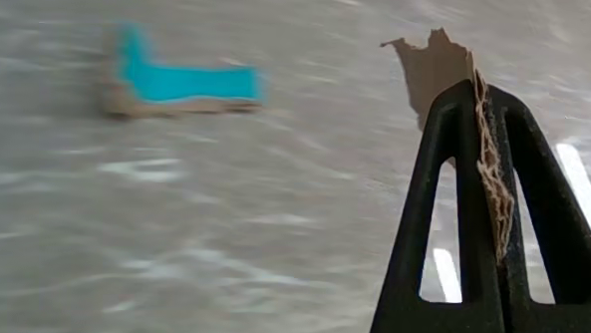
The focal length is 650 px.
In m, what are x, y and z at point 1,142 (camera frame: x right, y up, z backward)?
(-0.149, 0.013, -0.370)

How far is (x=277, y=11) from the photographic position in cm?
47.9

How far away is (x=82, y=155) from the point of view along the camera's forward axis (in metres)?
0.379

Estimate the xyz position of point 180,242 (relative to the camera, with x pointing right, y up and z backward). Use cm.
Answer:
(-6.0, -4.1, -37.2)

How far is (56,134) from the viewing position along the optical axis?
0.381m

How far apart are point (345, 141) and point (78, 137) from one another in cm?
16.1

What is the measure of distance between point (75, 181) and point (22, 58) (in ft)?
0.273

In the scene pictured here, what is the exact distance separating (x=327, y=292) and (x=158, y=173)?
117 millimetres

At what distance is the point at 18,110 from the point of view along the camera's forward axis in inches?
15.02

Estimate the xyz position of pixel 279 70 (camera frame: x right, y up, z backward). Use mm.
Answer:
(-10, 66, -453)

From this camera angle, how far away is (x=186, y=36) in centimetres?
44.3

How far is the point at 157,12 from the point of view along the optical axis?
44.4 centimetres

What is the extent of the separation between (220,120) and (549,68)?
309 millimetres

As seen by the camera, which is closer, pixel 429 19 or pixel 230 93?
pixel 230 93

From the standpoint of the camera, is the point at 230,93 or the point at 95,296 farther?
the point at 230,93

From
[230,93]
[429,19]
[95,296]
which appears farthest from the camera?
[429,19]

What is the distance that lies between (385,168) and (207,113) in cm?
12.1

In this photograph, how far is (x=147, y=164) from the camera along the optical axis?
0.389 metres

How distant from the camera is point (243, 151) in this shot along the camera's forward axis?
0.413m

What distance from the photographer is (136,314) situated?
34.7 centimetres

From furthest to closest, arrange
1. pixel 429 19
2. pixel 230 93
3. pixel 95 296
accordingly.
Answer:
1. pixel 429 19
2. pixel 230 93
3. pixel 95 296

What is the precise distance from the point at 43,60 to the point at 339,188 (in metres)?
0.187

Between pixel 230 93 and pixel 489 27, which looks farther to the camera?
pixel 489 27
